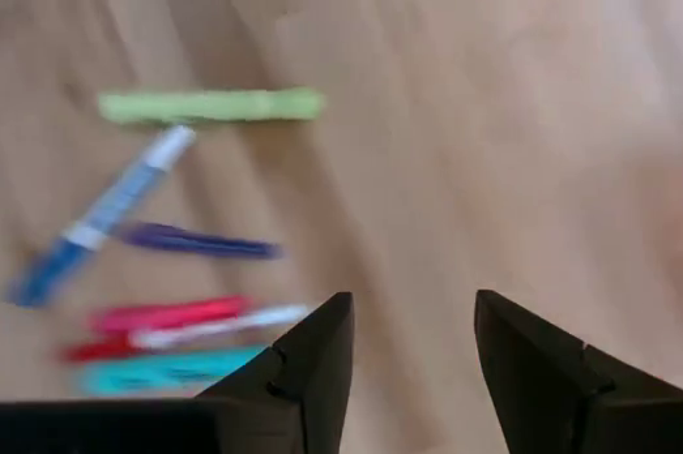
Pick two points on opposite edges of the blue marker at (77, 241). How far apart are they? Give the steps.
Real size ≈ 13.9 cm
Opposite edges: (19, 305), (186, 126)
Size in the image = √((186 − 19)² + (305 − 126)²) = 245 px
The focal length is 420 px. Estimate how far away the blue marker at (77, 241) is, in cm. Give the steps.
Depth = focal length × real size ÷ size in the image = 420 × 13.9 ÷ 245 = 23.8 cm
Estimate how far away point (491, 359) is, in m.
0.093
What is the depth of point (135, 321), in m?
0.235
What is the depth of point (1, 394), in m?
0.239
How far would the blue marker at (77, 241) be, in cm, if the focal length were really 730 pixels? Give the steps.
Depth = focal length × real size ÷ size in the image = 730 × 13.9 ÷ 245 = 41.4 cm
